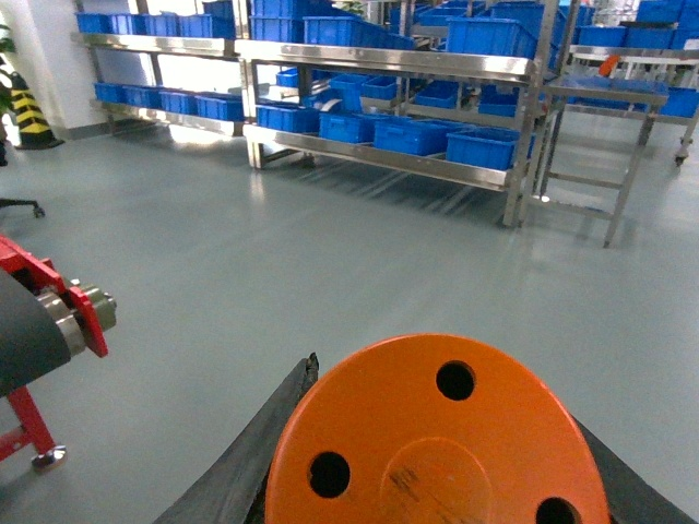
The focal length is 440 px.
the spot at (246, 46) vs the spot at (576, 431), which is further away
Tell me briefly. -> The spot at (246, 46) is further away.
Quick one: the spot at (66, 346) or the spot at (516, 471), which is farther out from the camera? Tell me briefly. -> My answer is the spot at (66, 346).
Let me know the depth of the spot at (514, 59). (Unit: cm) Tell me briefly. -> The depth is 202.8 cm.
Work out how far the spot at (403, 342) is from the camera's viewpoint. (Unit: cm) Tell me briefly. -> Around 7.0 cm.
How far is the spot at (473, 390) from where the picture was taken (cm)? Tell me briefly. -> It's about 6.6 cm away.
